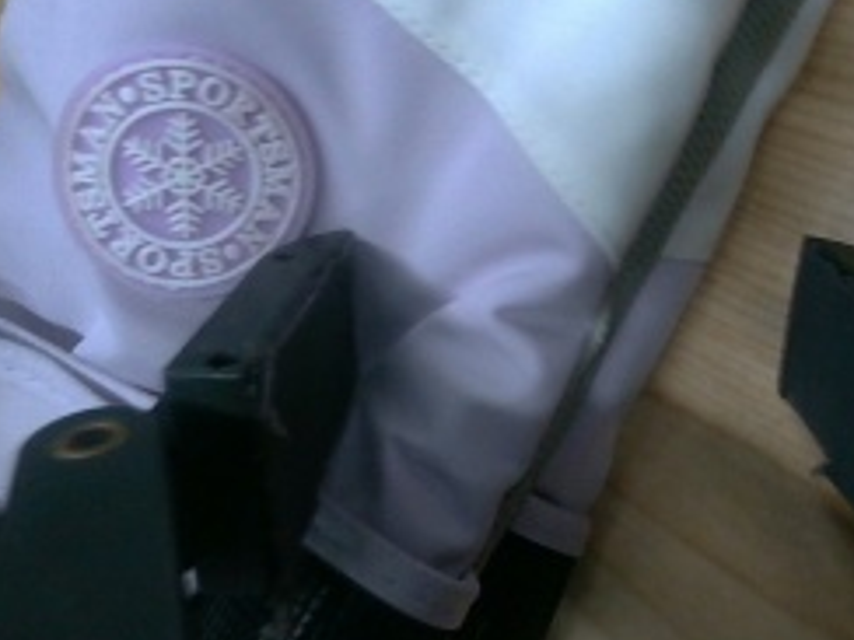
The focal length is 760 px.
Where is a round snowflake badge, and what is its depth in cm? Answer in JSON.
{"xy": [183, 159], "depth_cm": 9.4}
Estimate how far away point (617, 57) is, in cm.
9.9
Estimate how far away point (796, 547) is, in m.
0.099
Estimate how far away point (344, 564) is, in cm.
8.5
